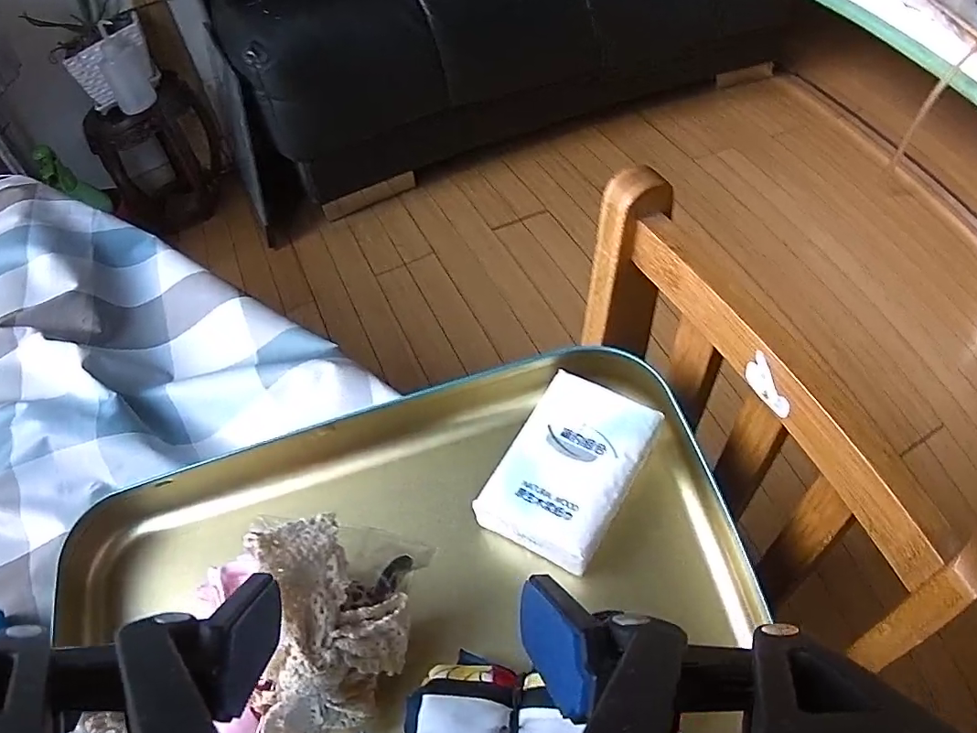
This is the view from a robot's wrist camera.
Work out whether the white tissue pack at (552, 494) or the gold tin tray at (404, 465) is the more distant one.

The gold tin tray

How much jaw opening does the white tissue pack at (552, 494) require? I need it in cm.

5.1cm

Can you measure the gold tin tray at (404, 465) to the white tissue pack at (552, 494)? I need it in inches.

3.2in

